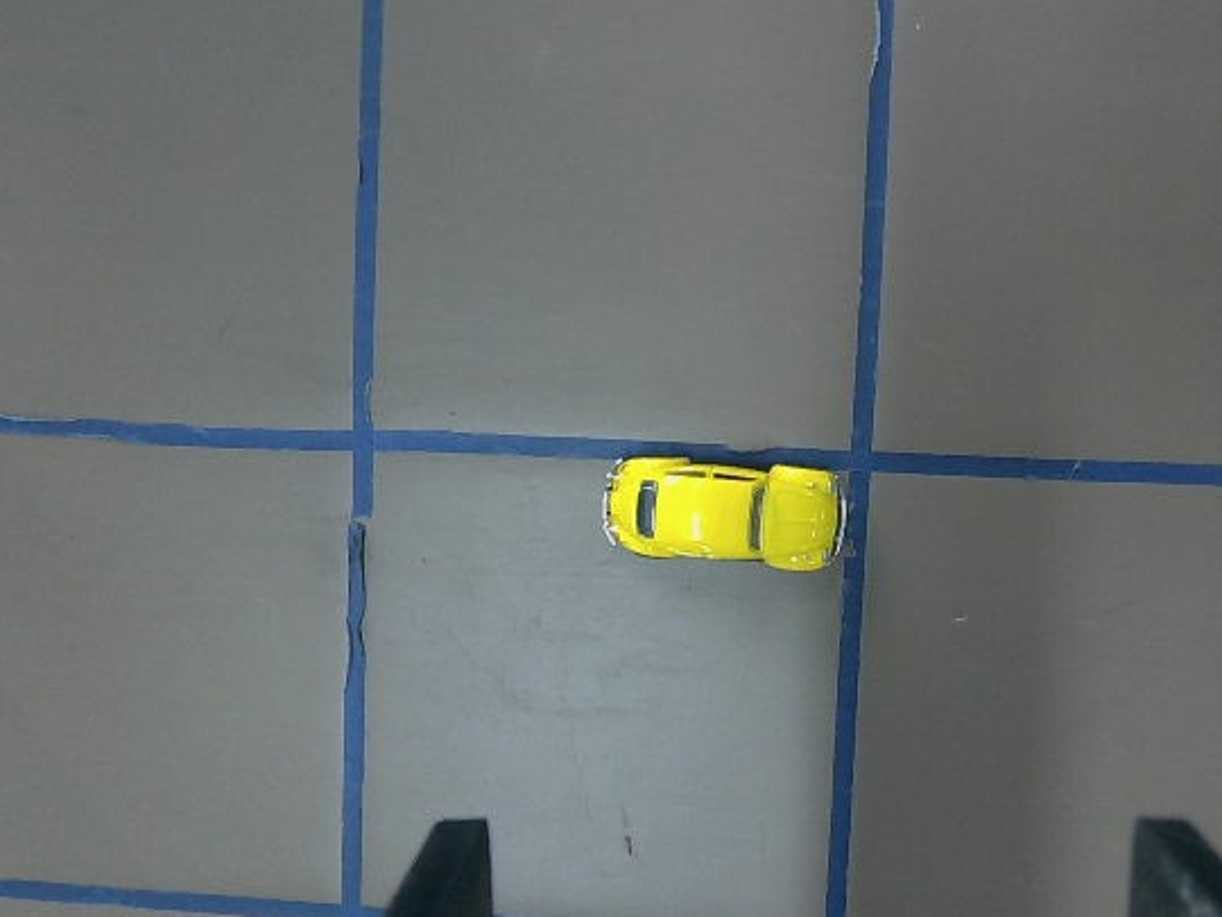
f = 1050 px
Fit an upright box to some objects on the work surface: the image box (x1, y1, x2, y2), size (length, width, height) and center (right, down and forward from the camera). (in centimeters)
- yellow toy car: [602, 457, 846, 571], [11.0, 4.5, 4.0], [5.2, 2.4, 48.1] cm

